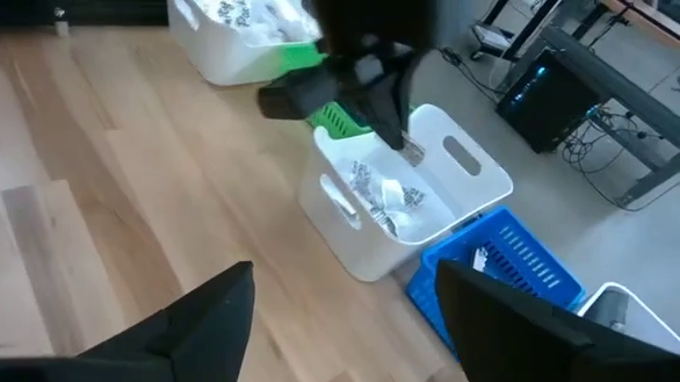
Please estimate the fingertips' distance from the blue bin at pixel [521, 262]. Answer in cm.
The blue bin is located 35.6 cm from the end effector's fingertips.
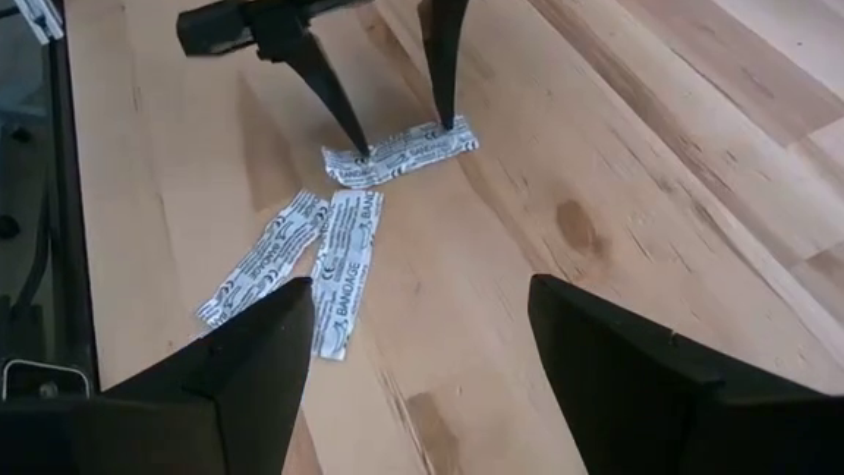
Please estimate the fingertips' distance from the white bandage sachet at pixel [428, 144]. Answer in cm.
The white bandage sachet at pixel [428, 144] is located 17.1 cm from the end effector's fingertips.
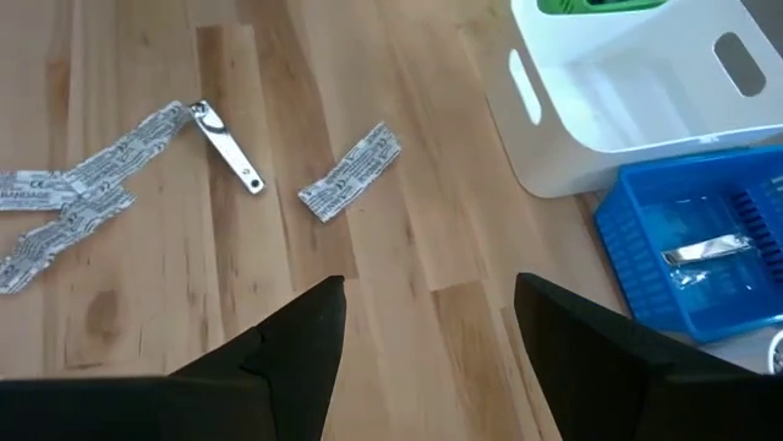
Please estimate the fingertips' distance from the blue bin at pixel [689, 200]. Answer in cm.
The blue bin is located 31.3 cm from the end effector's fingertips.
